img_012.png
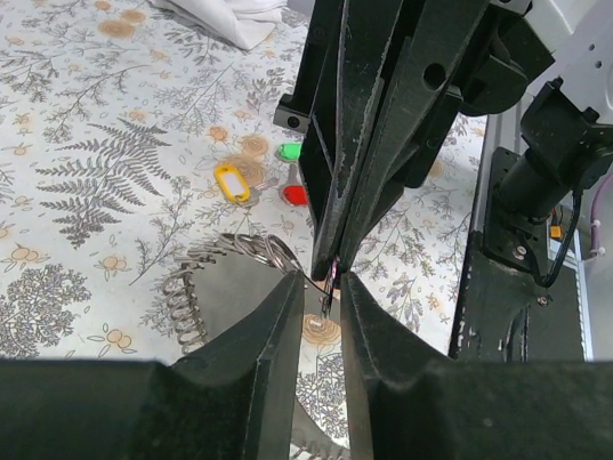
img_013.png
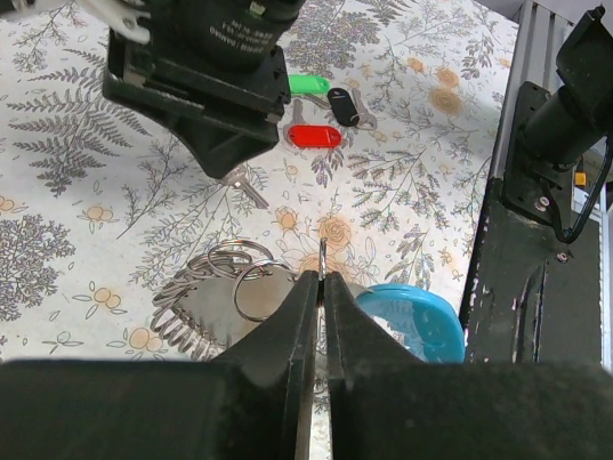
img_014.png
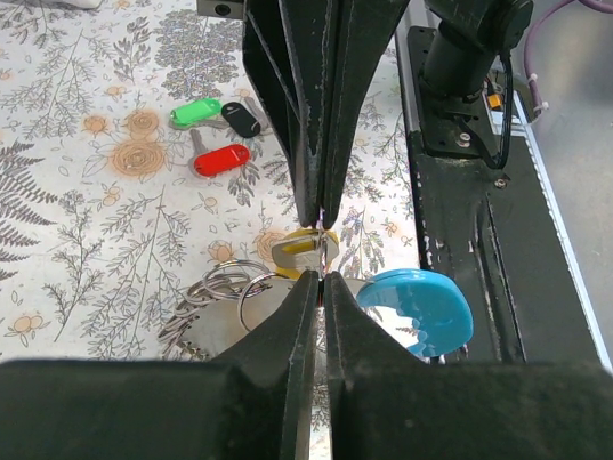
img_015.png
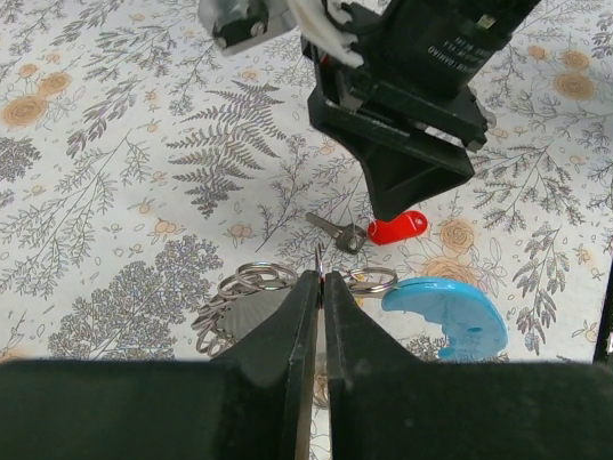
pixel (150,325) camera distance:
31.2 centimeters
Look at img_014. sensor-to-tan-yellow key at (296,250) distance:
16.6 centimeters
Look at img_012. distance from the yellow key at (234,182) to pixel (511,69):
28.3 centimeters
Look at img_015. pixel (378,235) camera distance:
33.7 centimeters
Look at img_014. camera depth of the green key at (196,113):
40.4 centimeters
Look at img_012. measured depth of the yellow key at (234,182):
41.5 centimeters
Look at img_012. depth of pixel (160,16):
57.5 centimeters
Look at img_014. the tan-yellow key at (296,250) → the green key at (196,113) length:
27.9 centimeters
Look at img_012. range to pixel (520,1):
15.9 centimeters
